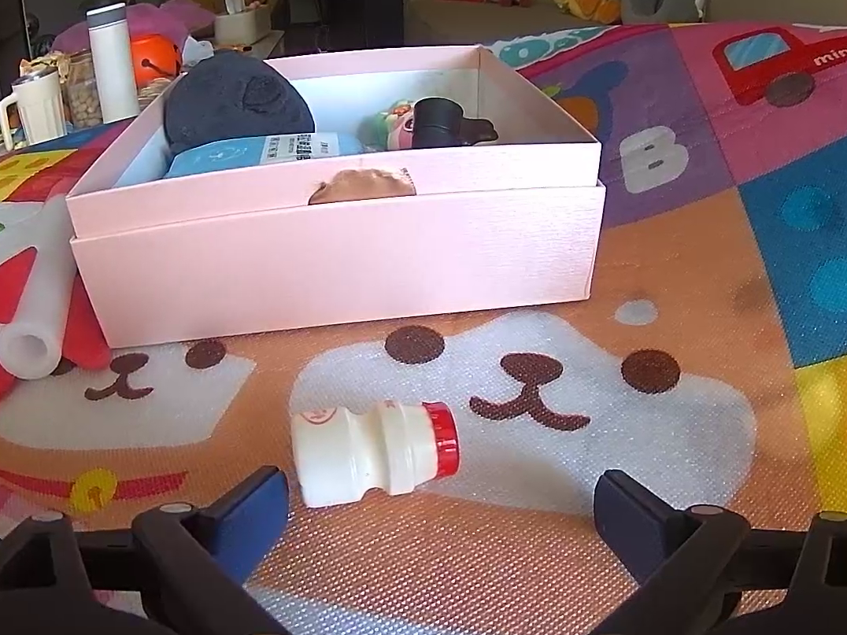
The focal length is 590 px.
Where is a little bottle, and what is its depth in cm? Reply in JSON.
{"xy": [393, 448], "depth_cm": 14.8}
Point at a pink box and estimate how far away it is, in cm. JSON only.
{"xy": [223, 253], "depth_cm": 19.5}
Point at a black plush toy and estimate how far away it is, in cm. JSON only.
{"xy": [231, 94], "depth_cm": 26.5}
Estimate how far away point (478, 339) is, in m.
0.218
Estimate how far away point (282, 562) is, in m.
0.143
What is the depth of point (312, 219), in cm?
19.3
